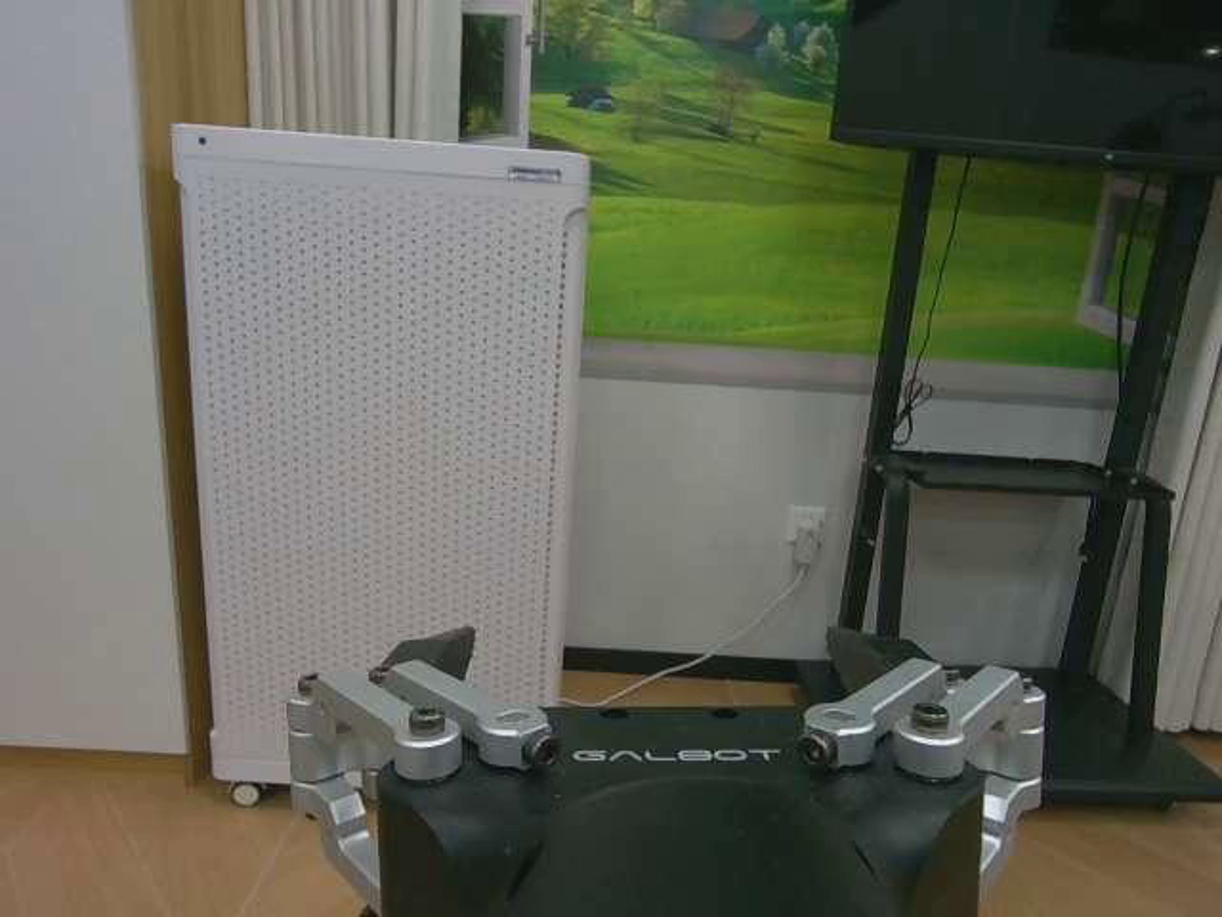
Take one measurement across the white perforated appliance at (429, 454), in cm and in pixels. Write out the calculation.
Real size: about 55.0 cm
Opposite edges: (197, 454), (571, 454)
Apparent size = 571 - 197 = 374 px
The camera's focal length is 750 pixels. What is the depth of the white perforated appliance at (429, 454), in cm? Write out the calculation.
Depth = focal length * real size / apparent size = 750 * 55.0 / 374 = 110.3 cm
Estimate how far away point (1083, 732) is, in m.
1.492
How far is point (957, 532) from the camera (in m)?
1.696
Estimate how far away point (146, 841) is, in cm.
116.4
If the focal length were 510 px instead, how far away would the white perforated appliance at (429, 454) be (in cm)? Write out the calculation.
Depth = focal length * real size / apparent size = 510 * 55.0 / 374 = 75.0 cm
